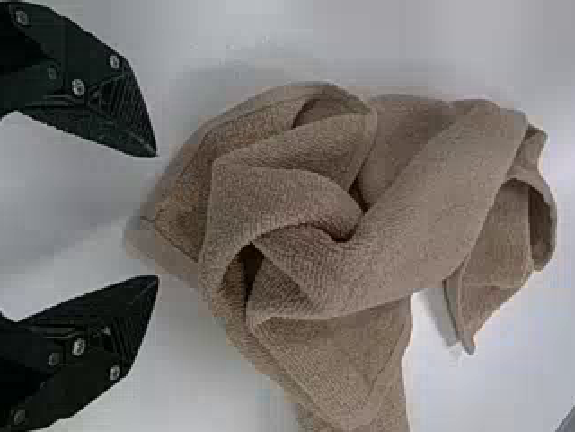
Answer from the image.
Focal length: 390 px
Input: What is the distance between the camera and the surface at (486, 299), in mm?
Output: 338 mm
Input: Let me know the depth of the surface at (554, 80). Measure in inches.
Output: 16.1 in
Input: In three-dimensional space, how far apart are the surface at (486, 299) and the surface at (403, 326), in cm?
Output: 12.4 cm
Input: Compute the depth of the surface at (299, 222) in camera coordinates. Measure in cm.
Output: 16.8 cm
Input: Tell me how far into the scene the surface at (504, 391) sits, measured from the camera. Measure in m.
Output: 0.382 m
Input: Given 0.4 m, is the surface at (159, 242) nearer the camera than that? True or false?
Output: True
